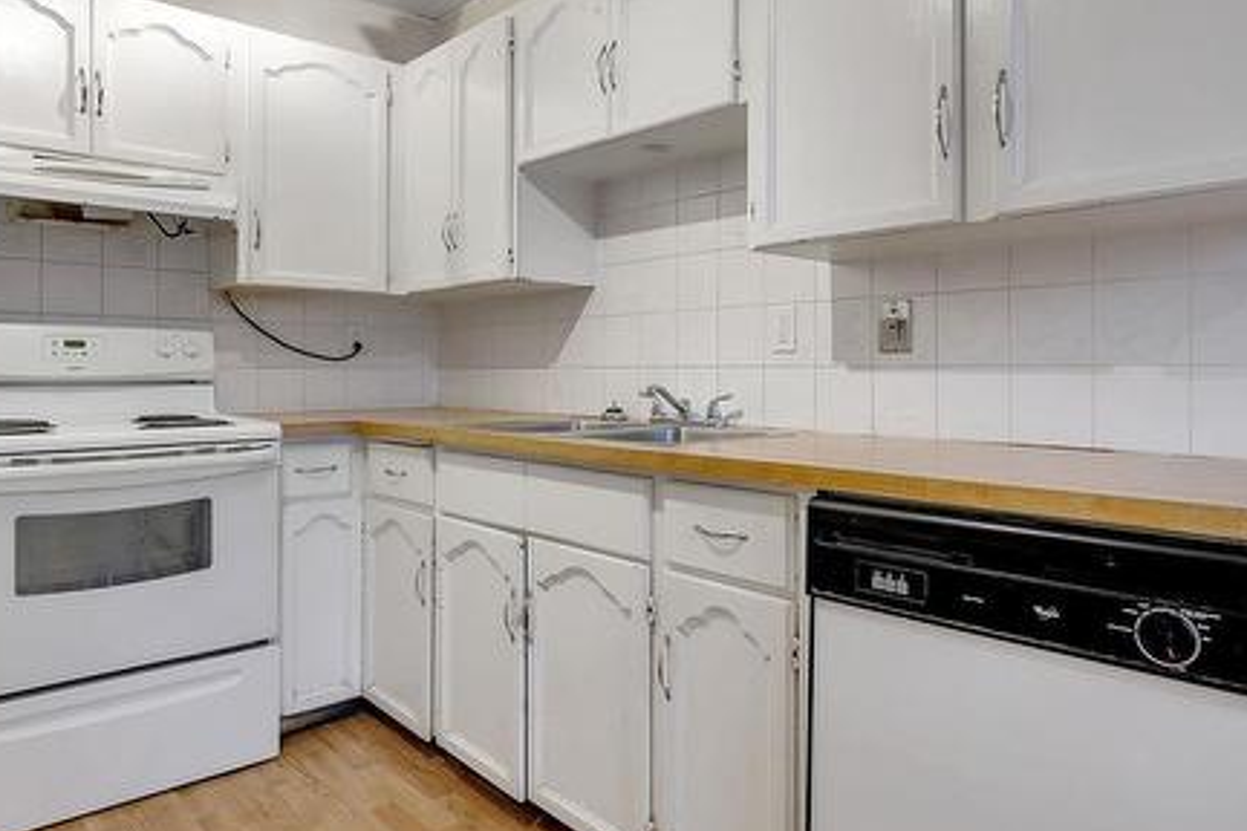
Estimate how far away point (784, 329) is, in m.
2.086
